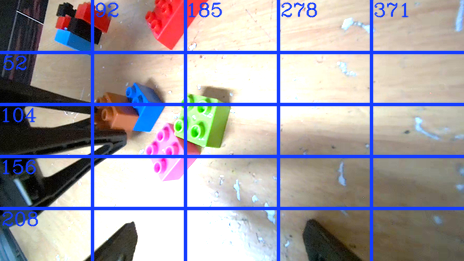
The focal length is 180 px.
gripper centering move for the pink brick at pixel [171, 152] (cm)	3.4 to the left, then 1.5 up
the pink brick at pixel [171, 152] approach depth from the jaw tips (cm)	4.9
